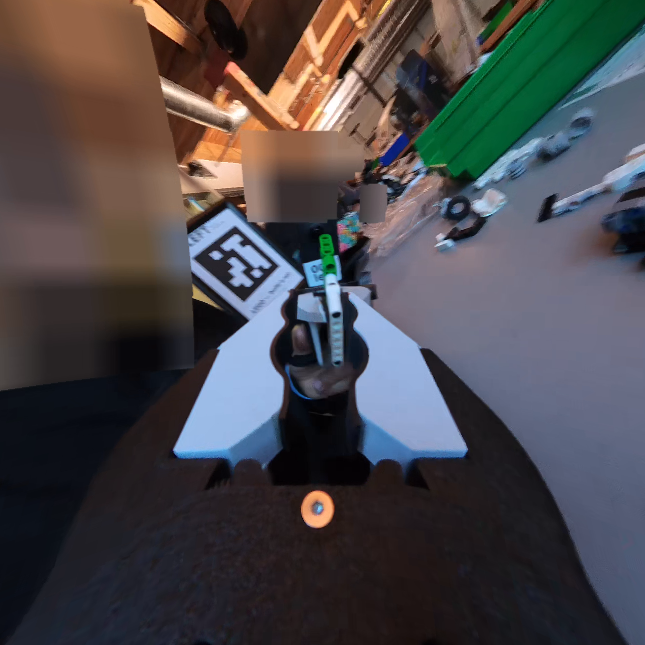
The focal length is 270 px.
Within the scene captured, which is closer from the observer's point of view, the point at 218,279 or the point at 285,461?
the point at 285,461

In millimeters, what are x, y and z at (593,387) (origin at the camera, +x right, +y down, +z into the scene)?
(124, 30, 123)

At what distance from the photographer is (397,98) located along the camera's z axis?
257.1 cm

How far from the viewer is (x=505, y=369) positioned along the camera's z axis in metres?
0.166

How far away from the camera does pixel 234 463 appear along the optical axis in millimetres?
63

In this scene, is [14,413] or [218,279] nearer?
[14,413]

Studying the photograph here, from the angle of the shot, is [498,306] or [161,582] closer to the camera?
[161,582]

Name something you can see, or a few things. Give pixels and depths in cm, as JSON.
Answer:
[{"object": "white beam", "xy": [335, 328], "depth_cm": 15.7}, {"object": "green bin", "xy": [506, 115], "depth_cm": 38.6}, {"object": "bench", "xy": [488, 349], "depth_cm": 18.5}, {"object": "green beam", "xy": [327, 253], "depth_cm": 17.0}]

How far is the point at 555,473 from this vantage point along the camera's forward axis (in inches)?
4.48

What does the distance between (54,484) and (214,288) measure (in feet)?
1.524

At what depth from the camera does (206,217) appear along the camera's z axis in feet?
2.133

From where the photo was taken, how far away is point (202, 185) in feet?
12.303

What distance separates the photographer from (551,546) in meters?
0.048

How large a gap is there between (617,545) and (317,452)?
0.714ft

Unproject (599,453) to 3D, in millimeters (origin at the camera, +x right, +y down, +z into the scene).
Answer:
(110, 52, 107)

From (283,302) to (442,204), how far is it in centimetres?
41.5

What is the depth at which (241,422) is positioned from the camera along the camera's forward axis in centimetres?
6.9

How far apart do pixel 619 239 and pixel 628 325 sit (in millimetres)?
59
